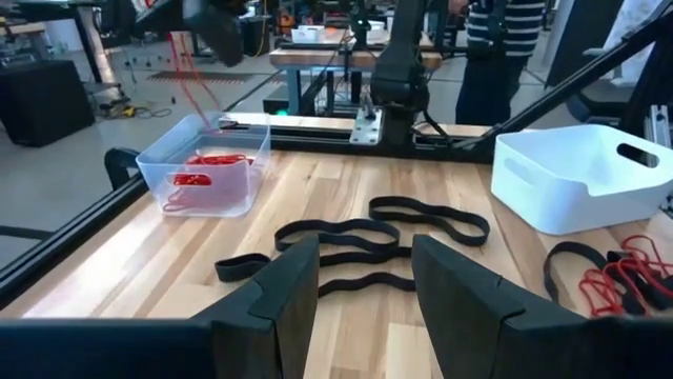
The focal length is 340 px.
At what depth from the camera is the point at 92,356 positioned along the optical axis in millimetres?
35

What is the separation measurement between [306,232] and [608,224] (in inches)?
14.90

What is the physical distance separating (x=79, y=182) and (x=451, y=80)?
3.793 meters

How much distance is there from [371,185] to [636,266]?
0.319 meters

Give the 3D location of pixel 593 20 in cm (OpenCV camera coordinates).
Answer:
(214.9, -144.5, 283.9)

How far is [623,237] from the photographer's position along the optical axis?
0.408 m

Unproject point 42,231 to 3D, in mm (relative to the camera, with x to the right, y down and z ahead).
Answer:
(-1572, 207, 1787)

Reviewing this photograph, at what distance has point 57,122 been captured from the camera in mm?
2815

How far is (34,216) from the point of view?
74.88 inches

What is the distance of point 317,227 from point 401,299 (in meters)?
0.137

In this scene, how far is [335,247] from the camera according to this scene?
1.297ft

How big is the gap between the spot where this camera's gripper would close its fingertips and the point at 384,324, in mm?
223

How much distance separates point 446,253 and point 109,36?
5354 mm

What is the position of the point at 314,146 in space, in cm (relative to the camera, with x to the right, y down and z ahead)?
(-4.3, -8.2, 61.7)

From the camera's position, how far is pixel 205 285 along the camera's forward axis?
0.346m

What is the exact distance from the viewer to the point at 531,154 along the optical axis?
1.620 feet

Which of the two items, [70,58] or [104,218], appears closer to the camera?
[104,218]

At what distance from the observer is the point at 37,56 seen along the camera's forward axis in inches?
115.59

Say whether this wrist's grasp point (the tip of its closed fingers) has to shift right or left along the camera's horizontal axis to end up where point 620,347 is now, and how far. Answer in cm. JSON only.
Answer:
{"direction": "right", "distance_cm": 2.1}

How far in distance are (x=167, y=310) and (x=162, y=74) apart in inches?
207.57

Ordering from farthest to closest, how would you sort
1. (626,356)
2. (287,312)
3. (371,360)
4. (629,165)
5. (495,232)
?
(629,165), (495,232), (371,360), (287,312), (626,356)

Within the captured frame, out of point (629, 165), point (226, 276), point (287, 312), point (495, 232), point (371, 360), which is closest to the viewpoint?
point (287, 312)

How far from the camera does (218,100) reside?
3675mm

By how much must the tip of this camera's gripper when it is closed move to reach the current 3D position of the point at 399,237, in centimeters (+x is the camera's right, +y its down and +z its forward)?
(5.9, 3.3, 28.2)

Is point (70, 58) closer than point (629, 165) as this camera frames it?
No

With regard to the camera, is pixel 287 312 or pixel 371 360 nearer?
pixel 287 312

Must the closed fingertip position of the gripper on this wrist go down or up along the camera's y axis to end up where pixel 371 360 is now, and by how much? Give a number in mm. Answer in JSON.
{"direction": "down", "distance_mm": 118}
